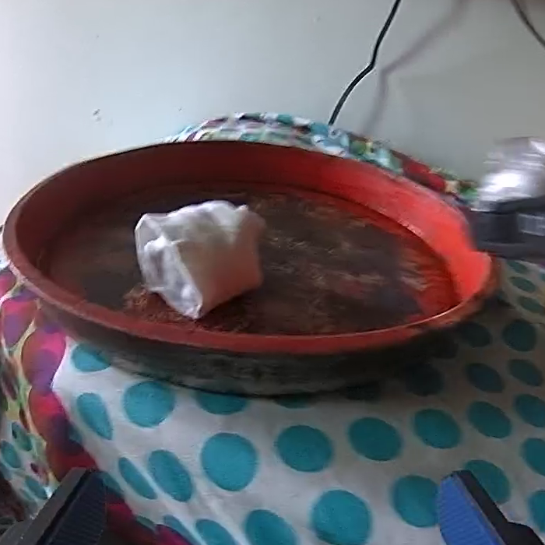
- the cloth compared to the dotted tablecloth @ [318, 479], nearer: The dotted tablecloth
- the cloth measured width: 6.7 centimetres
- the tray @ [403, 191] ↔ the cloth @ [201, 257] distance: 22.8 centimetres
